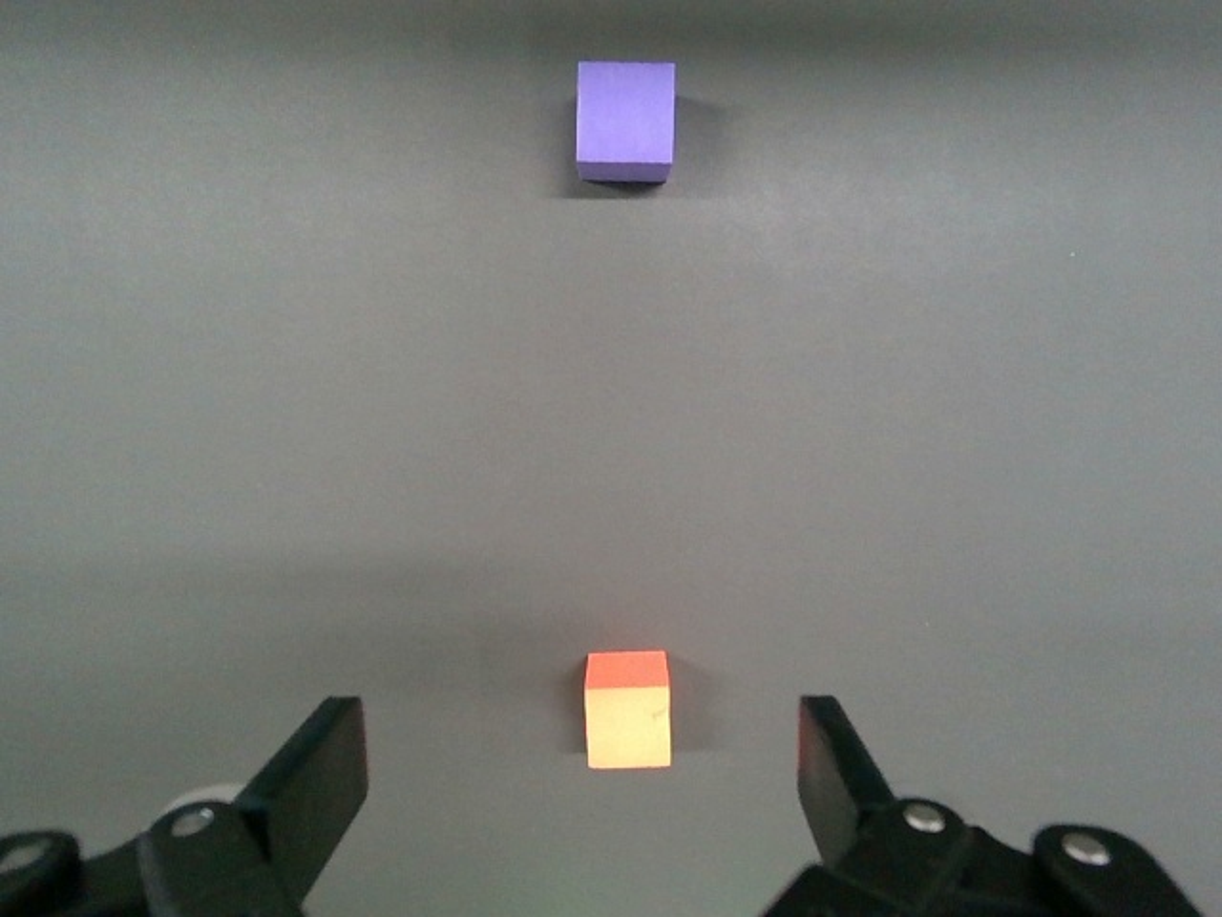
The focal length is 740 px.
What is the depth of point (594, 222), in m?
0.529
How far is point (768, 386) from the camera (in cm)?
54.8
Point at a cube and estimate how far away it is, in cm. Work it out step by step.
Location: (627, 707)
Edge pixels: (627, 652), (627, 768)
Apparent size = 768 - 652 = 116 px
Physical size: about 8.4 cm
Depth = focal length * physical size / apparent size = 740 * 8.4 / 116 = 53.6 cm
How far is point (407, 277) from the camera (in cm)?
53.6
